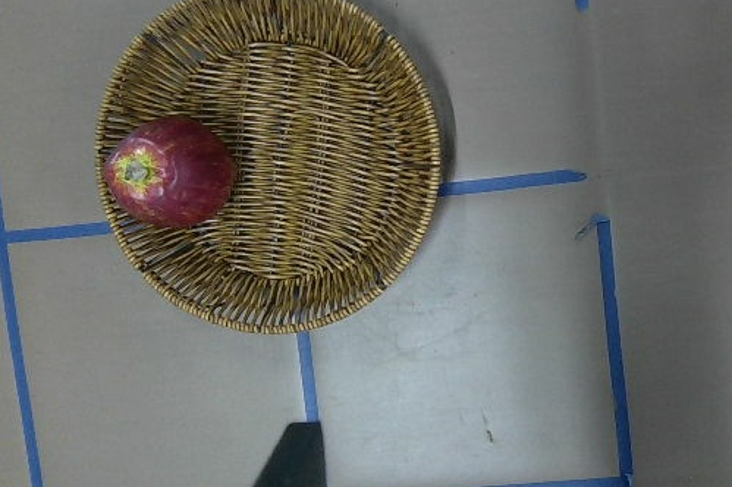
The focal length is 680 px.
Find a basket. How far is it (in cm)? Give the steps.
Location: (316, 100)
Edge pixels: (101, 108), (434, 203)
Size in the image = √((434 - 101)² + (203 - 108)²) = 346 px
True size ≈ 25.3 cm
Depth = focal length · true size / size in the image = 680 · 25.3 / 346 = 49.7 cm
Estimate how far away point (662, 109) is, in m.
0.50
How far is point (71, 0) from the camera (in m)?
0.53
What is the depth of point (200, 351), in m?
0.54
